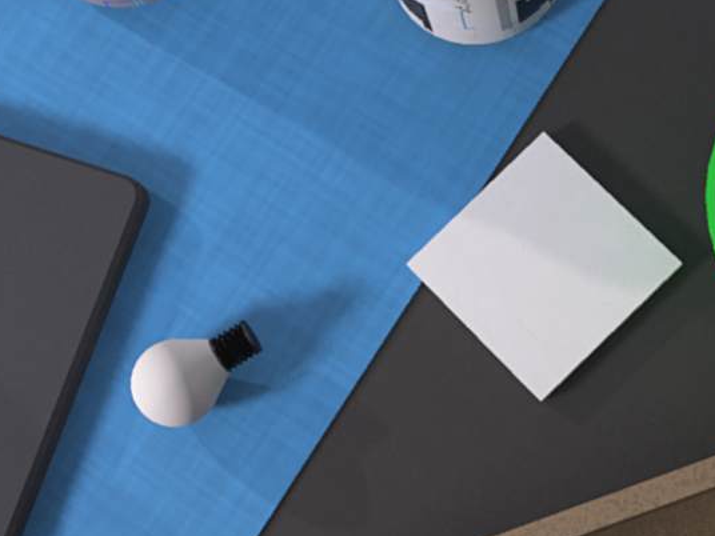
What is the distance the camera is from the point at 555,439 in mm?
459

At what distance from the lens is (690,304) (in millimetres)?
459

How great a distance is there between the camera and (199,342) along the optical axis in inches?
18.37

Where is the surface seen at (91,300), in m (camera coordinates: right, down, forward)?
(-0.097, 0.012, 0.486)

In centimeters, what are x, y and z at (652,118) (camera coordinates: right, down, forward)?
(10.7, -5.4, 47.5)

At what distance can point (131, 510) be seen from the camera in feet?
1.576

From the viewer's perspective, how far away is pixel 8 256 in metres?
0.496

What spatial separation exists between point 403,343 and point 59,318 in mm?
126

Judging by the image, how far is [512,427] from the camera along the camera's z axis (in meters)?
0.462

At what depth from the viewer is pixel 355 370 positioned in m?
0.475

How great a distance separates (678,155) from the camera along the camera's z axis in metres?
0.471

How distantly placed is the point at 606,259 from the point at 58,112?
0.218 metres
